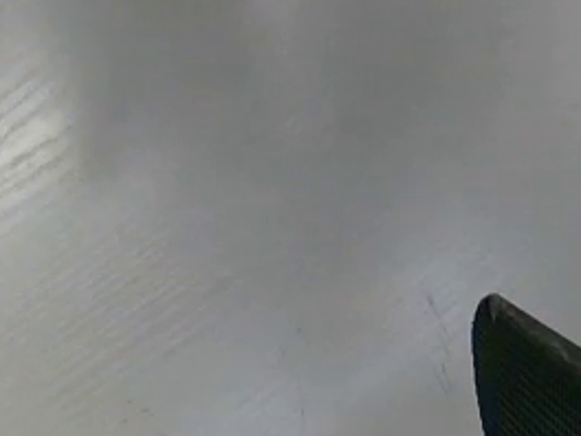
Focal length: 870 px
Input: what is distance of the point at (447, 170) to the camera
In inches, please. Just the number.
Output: 11.3
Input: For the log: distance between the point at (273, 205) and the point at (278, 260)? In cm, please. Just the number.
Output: 1.9
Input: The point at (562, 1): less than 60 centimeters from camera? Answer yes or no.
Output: Yes
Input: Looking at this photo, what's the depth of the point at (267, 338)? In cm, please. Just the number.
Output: 29.7
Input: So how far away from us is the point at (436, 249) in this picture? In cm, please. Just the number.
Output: 29.5
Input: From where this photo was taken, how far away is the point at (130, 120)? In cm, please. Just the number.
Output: 26.9
